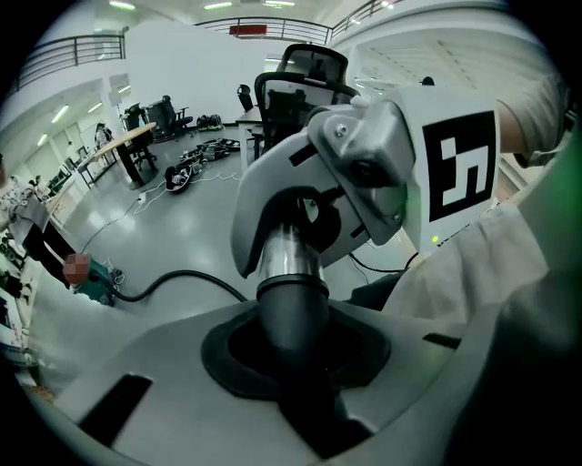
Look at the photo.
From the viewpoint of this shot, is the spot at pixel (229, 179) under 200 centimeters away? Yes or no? yes
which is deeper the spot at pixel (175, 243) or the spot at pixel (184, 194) the spot at pixel (184, 194)
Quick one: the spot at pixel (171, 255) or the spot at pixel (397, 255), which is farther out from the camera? the spot at pixel (397, 255)
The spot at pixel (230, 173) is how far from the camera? about 172 centimeters
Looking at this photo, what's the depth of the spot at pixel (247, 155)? about 210 centimeters
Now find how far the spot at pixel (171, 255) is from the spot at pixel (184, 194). about 83 centimeters
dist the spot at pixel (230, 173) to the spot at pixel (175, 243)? about 116 centimeters
